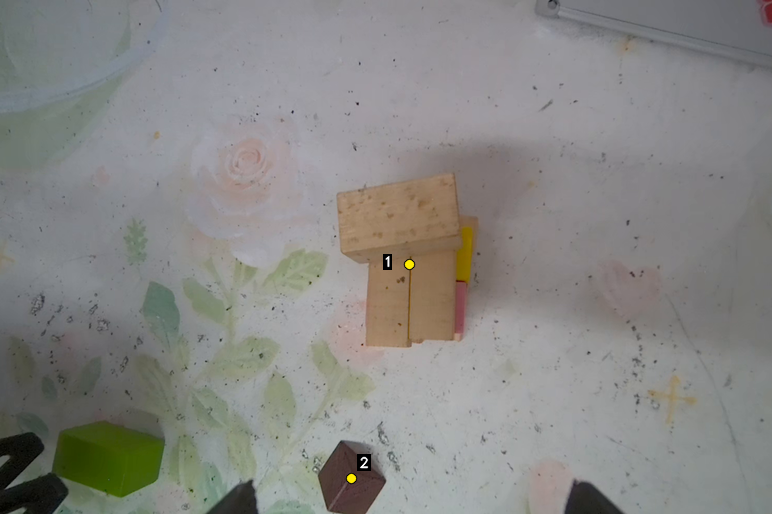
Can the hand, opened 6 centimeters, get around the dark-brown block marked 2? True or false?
True.
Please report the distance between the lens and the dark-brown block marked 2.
22 centimeters.
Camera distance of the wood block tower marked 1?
20 centimeters.
